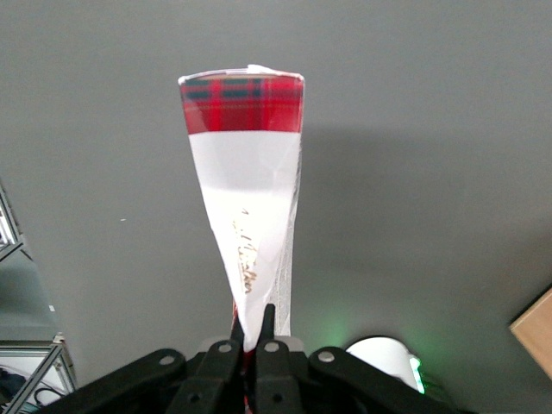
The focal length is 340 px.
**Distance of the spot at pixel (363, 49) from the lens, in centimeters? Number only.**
45.8

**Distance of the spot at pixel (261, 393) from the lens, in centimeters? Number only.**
8.6

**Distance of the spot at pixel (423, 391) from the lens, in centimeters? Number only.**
68.9

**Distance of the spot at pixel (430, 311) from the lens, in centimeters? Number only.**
66.4

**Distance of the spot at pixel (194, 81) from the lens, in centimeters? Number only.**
12.7

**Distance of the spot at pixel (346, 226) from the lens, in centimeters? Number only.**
58.1

